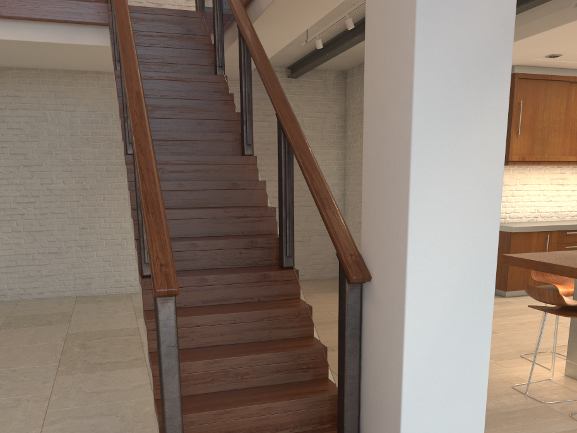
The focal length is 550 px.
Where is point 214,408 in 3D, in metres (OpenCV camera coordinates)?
(-0.38, 0.97, 2.70)

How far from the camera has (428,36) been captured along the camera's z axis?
2.24 m

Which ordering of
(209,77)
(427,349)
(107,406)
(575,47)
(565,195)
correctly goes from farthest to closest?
(565,195) → (575,47) → (209,77) → (107,406) → (427,349)

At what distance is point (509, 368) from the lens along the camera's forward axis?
426 cm

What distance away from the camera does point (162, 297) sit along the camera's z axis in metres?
2.37

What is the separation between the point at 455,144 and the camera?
230 cm

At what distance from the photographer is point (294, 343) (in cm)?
319

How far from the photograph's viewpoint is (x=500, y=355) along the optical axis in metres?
4.62

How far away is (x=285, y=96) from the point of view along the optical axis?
3.72 m

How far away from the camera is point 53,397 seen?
375 cm

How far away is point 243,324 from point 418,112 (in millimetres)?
1609

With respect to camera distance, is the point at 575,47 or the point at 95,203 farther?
the point at 95,203

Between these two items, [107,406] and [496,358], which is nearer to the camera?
[107,406]

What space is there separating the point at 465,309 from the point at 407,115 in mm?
856

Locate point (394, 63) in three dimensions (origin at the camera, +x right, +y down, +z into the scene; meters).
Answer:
(0.43, -0.61, 2.37)

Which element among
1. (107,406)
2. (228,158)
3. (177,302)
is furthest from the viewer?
(228,158)

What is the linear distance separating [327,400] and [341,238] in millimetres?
883

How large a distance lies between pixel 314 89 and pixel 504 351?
488cm

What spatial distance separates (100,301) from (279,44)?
12.5 ft

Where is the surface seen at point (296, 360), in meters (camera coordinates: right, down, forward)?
(0.04, 0.82, 3.05)

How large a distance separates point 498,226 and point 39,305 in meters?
6.11

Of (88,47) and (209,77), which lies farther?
(88,47)

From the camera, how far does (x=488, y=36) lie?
2.32 m
